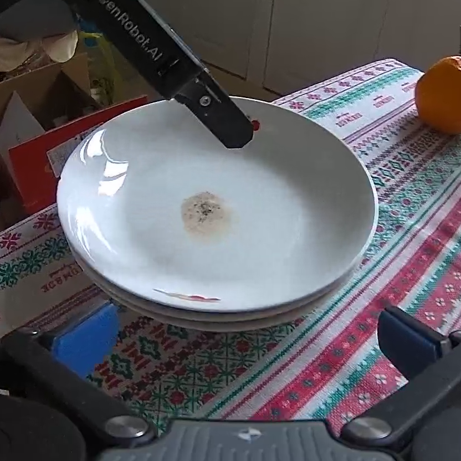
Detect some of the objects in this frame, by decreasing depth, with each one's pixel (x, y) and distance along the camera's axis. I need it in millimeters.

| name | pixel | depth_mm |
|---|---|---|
| white plate | [167, 215] | 251 |
| white plate | [127, 298] | 172 |

